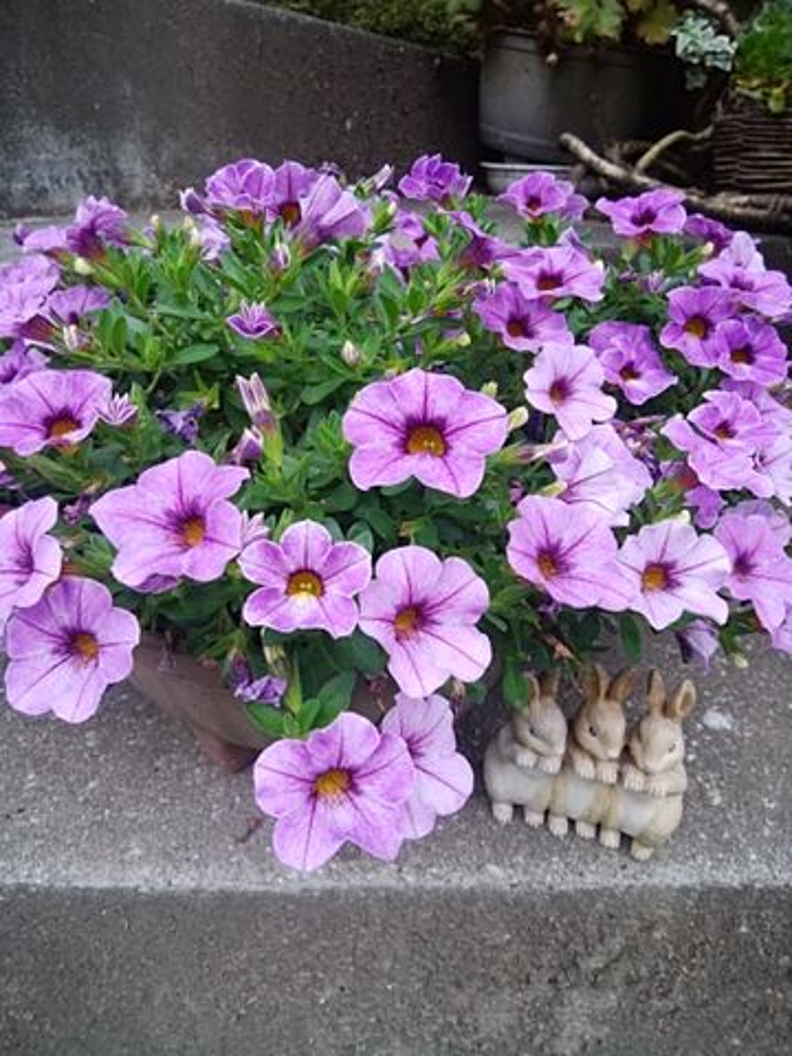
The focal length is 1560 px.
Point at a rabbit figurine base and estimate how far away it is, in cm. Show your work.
Position in the image: (579, 768)
Edge pixels: (485, 766), (683, 760)
Size in pixels = √((683 - 485)² + (766 - 760)²) = 198 px
Actual size ≈ 7.3 cm
Distance = focal length × actual size / size in pixels = 1560 × 7.3 / 198 = 57.5 cm
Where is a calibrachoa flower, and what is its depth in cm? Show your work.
Position in the image: (335, 793)
Edge pixels: (273, 817), (410, 762)
Size in pixels = √((410 - 273)² + (817 - 762)²) = 148 px
Actual size ≈ 4.4 cm
Distance = focal length × actual size / size in pixels = 1560 × 4.4 / 148 = 46.4 cm
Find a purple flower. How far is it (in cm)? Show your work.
Position in the image: (423, 434)
Edge pixels: (344, 432), (504, 434)
Size in pixels = √((504 - 344)² + (434 - 432)²) = 160 px
Actual size ≈ 5.0 cm
Distance = focal length × actual size / size in pixels = 1560 × 5.0 / 160 = 48.8 cm
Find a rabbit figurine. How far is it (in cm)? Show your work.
Position in the image: (526, 753)
Edge pixels: (504, 821), (553, 672)
Size in pixels = √((553 - 504)² + (821 - 672)²) = 157 px
Actual size ≈ 5.8 cm
Distance = focal length × actual size / size in pixels = 1560 × 5.8 / 157 = 57.6 cm
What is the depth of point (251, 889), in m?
0.57
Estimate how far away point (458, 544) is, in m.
0.53
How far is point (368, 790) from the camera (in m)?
0.47
